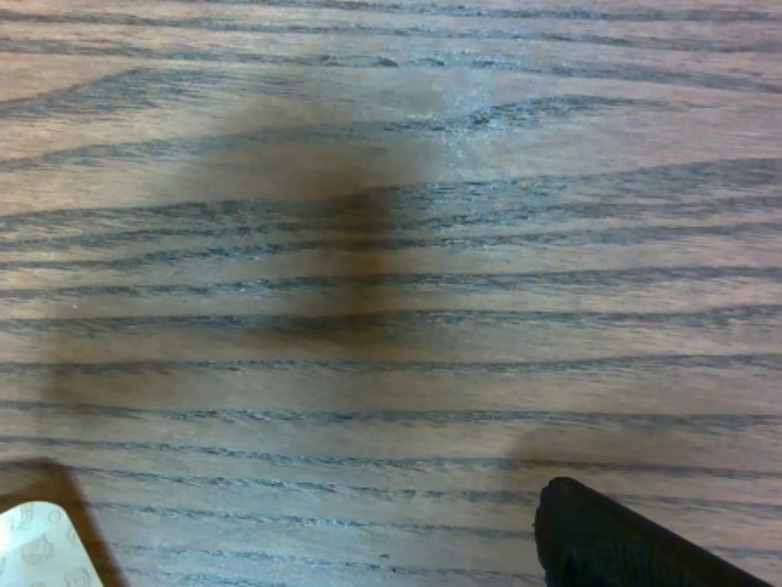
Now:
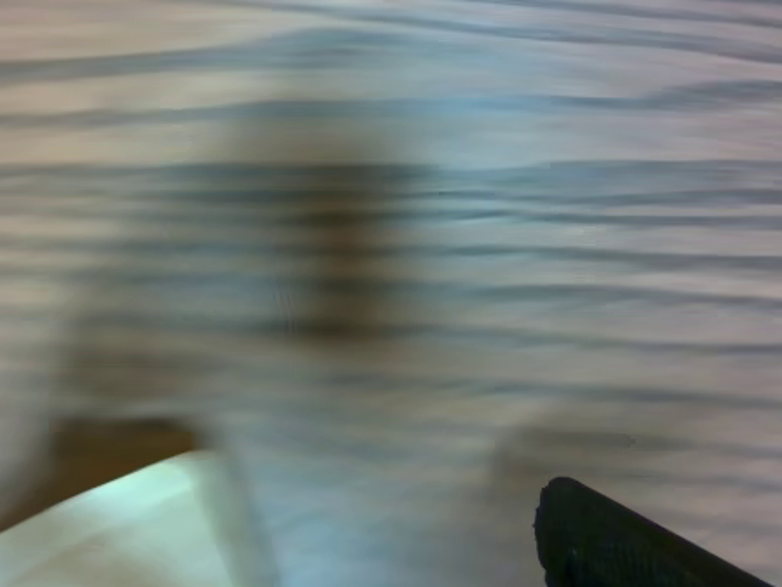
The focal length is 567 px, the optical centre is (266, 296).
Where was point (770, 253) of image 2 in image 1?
[619, 268]
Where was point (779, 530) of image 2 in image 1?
hidden
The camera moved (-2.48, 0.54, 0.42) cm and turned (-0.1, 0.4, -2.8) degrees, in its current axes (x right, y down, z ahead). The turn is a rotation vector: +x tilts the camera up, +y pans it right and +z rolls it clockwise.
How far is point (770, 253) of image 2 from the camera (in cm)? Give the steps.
Same point in image 1: (619, 268)
Lens distortion: small
With the camera's turn undone = (619, 268) rotated by (0.1, -0.4, 2.8) degrees = (615, 284)
Disparity in x = 615 - 770 = -155 px
Pixels from centre = 615 - 266 = 349 px
Depth = (focal length * move right - pixels from centre * move ahead) / disparity = (567 * (-2.48) - 349 * 0.42) / (-155) = (-1406.16 - 146.58) / (-155) = -1552.74 / (-155) = 10.0 cm
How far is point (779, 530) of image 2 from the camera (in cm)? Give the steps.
Same point in image 1: hidden, so can't triangulate
Depth by eye ≈ 10.4 cm
